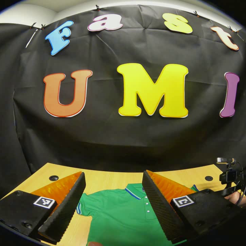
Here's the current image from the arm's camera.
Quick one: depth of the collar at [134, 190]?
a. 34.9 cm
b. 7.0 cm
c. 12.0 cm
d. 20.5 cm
a
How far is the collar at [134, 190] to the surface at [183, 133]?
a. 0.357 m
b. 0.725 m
a
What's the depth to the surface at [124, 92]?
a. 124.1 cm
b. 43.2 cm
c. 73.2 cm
b
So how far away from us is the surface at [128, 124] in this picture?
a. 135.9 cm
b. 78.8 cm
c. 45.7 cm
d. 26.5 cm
c
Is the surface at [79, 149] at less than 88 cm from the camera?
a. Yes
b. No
a
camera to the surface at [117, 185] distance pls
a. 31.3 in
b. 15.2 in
b
